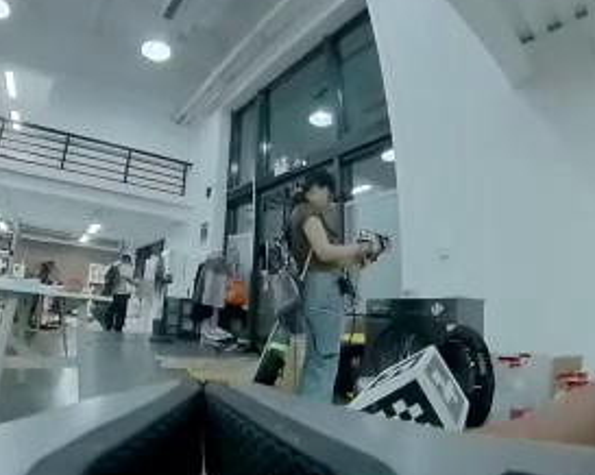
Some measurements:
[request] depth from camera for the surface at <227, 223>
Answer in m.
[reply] 5.72 m or so.
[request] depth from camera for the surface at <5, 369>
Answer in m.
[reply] 1.81 m or so.
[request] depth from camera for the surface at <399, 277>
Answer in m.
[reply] 3.31 m or so.
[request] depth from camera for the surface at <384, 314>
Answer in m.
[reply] 2.10 m or so.
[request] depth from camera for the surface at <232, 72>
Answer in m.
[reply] 5.36 m or so.
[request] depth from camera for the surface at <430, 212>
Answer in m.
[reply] 2.83 m or so.
